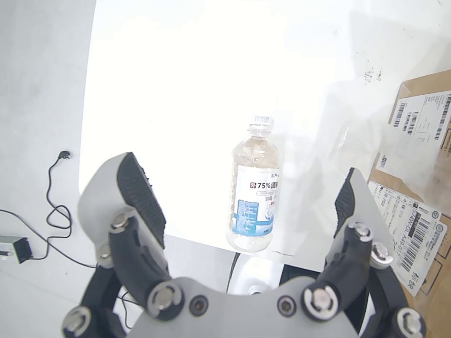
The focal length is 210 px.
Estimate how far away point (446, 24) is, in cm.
26.2
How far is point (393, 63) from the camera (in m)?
0.28
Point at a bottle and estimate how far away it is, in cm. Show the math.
Location: (255, 193)
Edge pixels: (249, 253), (260, 115)
Size in the image = √((260 - 249)² + (253 - 115)²) = 138 px
Physical size ≈ 18.1 cm
Depth = focal length × physical size / size in the image = 210 × 18.1 / 138 = 27.5 cm
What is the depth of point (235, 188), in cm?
26.7
